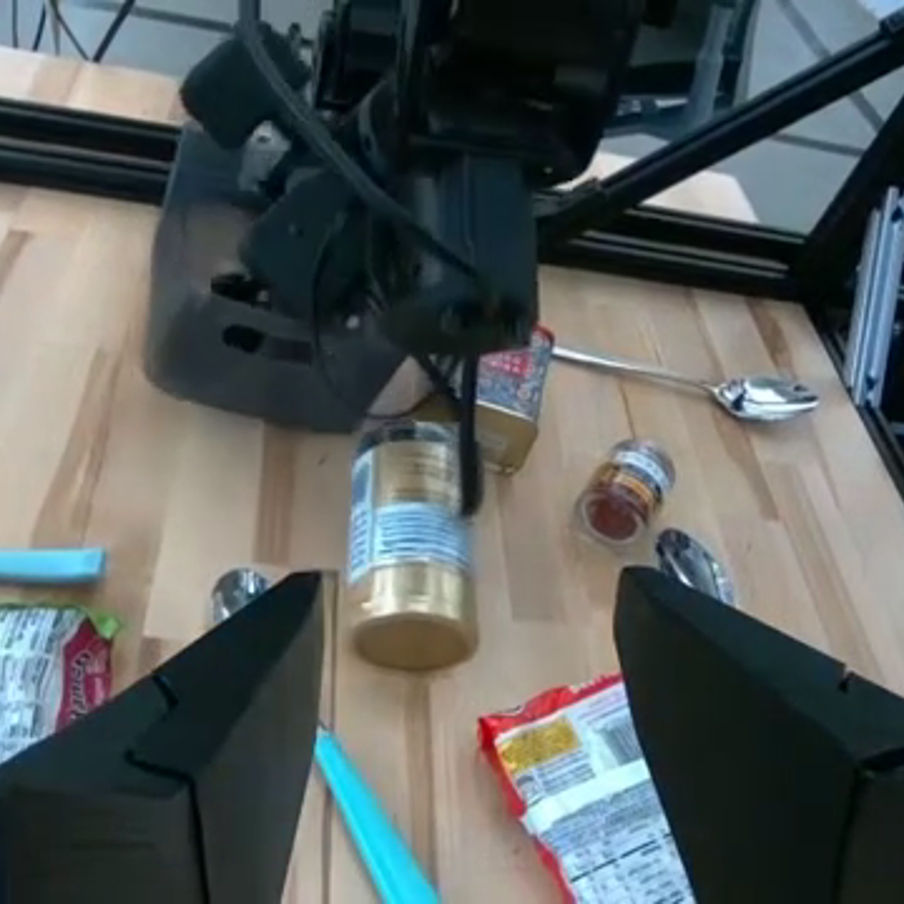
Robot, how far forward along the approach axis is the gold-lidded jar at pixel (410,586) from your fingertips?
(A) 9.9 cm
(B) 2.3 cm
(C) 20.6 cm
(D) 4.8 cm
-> C
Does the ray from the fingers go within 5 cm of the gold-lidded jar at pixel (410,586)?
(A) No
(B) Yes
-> A
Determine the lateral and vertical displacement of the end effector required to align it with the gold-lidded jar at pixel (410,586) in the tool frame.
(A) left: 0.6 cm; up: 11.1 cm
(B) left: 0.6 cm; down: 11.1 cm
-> B
